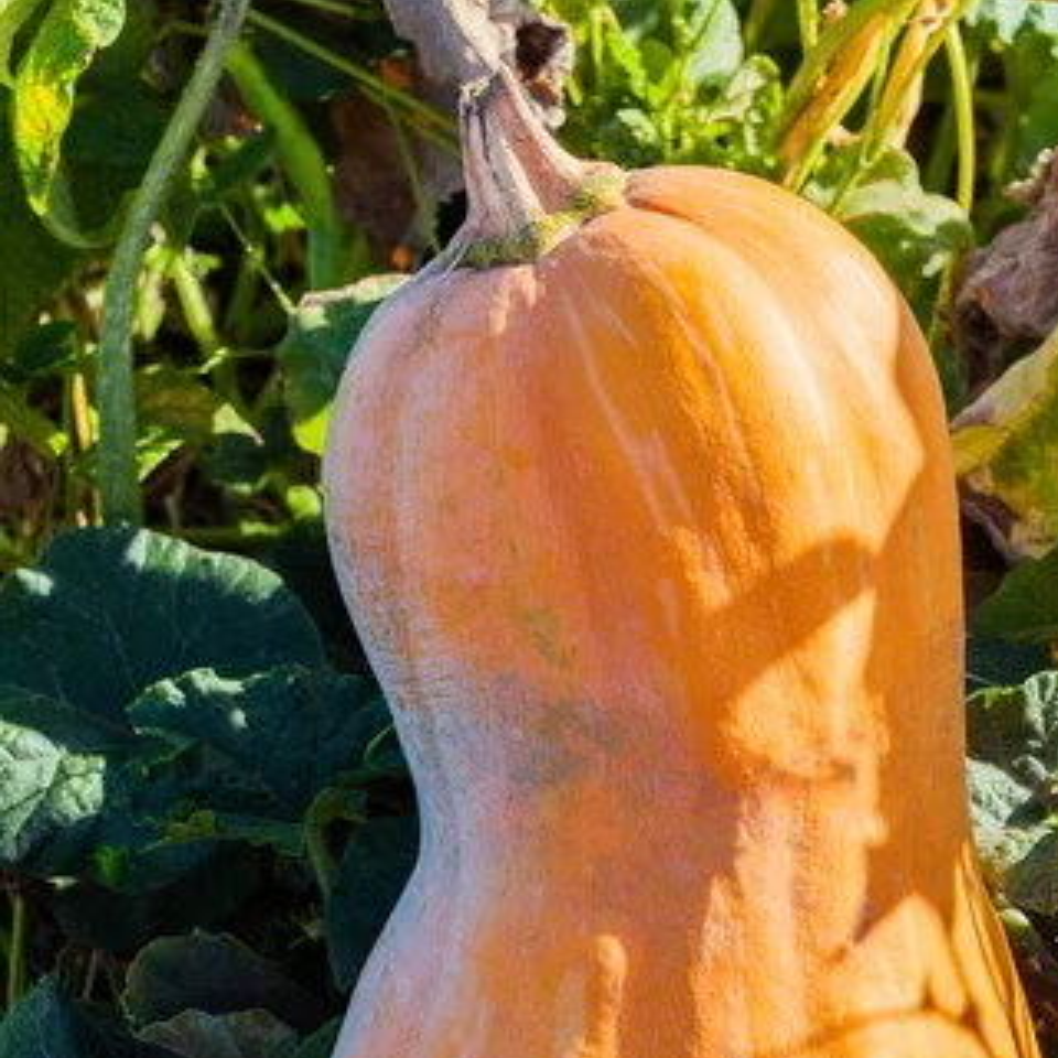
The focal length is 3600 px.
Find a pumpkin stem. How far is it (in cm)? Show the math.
Position in the image: (520, 180)
Opposite edges: (490, 74), (543, 256)
Size in pixels = sqrt((543 - 490)^2 + (256 - 74)^2) = 190 px
Actual size ≈ 4.5 cm
Distance = focal length * actual size / size in pixels = 3600 * 4.5 / 190 = 85.3 cm
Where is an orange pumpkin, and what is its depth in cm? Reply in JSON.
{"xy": [679, 1006], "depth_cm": 86.6}
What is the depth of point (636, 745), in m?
0.860
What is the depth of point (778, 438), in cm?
84.5
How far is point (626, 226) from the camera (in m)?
0.858
